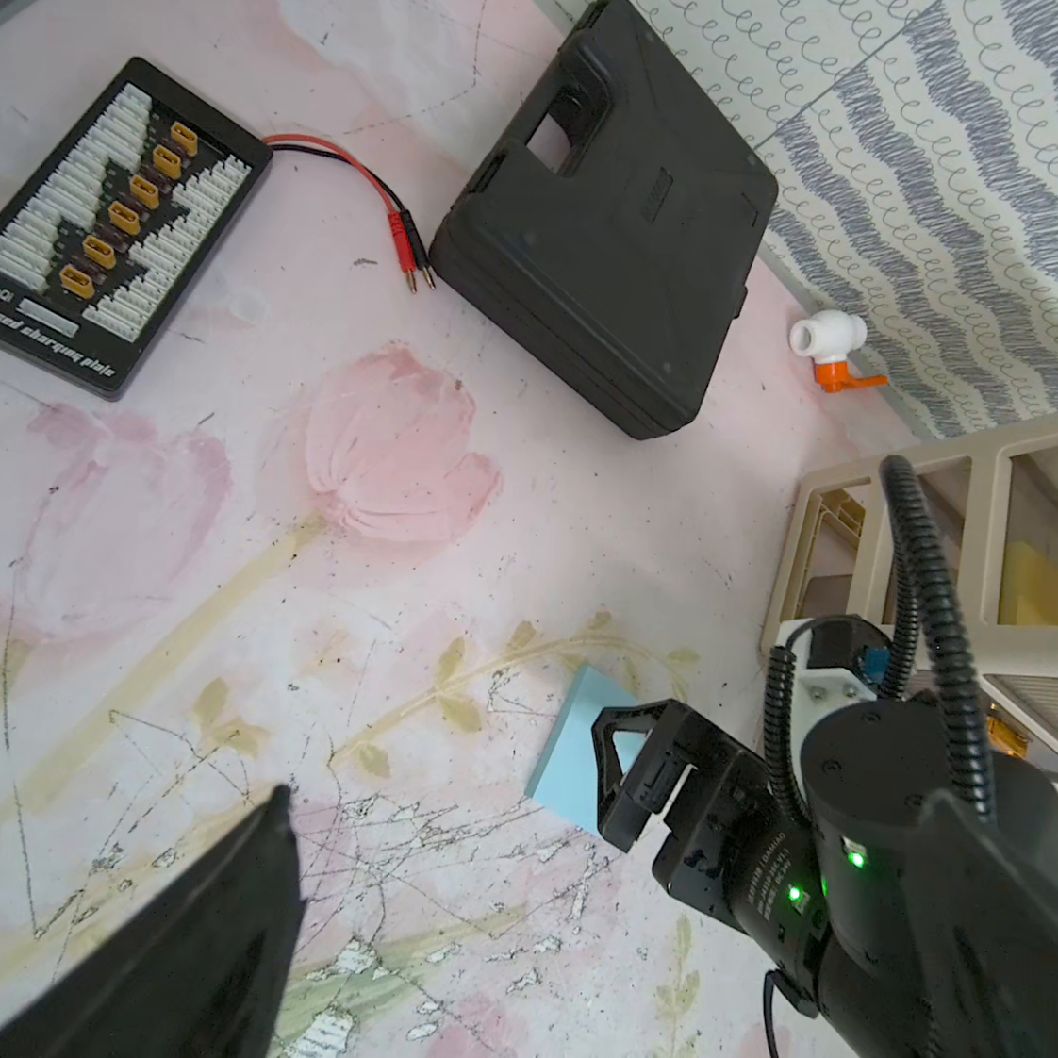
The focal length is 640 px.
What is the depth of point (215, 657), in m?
0.294
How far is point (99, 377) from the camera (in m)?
0.272
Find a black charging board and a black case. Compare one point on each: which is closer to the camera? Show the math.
Black charging board: pixel (69, 282), depth ≈ 27.1 cm
Black case: pixel (603, 254), depth ≈ 38.2 cm
Depths: 27.1 < 38.2
Closer: black charging board
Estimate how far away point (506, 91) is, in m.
0.443
